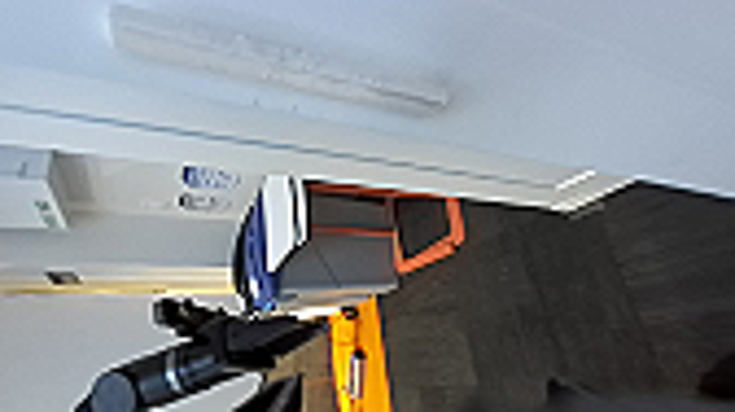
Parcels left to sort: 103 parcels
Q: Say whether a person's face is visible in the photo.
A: No face visible
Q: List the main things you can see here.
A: I can see a pale wall, a floor, a black mechanical arm, a grey object with orange edging, a blue and white object, and a bright yellow-orange strip.
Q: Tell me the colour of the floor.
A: The floor is a dark grey-brown.
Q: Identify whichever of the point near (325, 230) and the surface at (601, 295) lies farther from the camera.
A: The point near (325, 230).
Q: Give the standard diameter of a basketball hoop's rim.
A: A standard basketball rim is 18 inches, or about 46 cm, in diameter.
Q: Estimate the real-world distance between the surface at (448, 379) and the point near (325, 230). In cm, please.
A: 87 cm.
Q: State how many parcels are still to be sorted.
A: There are 103 parcels left to sort.
